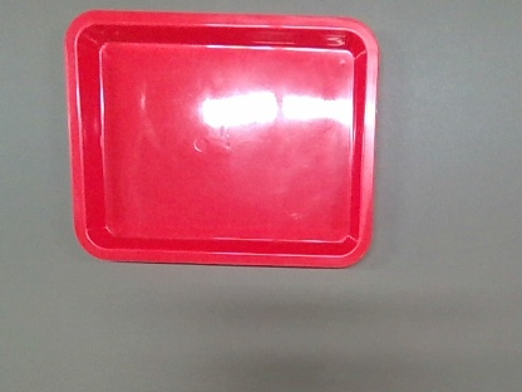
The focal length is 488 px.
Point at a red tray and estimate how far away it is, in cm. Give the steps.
Pixel: (222, 137)
Opposite edges: (69, 135), (374, 144)
Apparent size = sqrt((374 - 69)^2 + (144 - 135)^2) = 305 px
True size ≈ 33.3 cm
Distance from the camera = focal length * true size / apparent size = 488 * 33.3 / 305 = 53.3 cm
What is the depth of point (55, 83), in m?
0.54
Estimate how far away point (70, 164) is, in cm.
55.8
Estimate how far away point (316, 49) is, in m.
0.54
